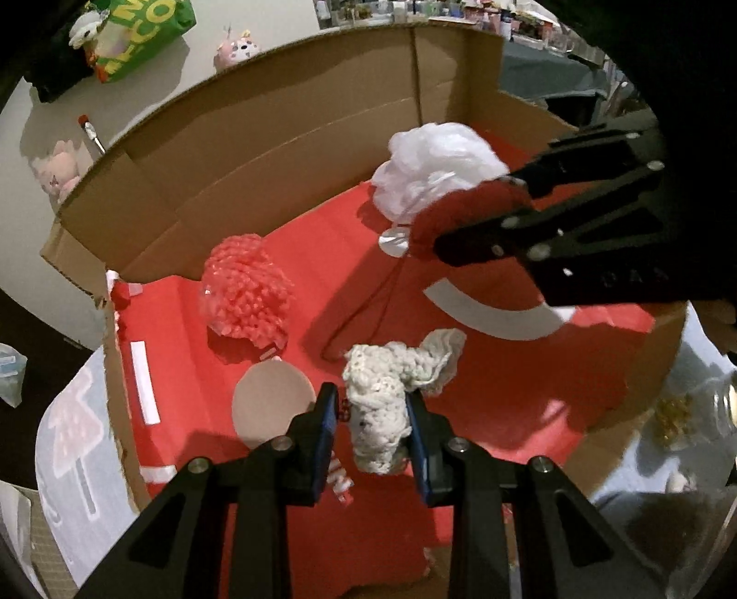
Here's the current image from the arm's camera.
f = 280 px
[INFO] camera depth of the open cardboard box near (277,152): 16.5cm
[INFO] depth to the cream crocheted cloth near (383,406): 8.9cm
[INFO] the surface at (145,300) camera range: 16.1cm
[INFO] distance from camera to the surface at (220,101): 11.3cm
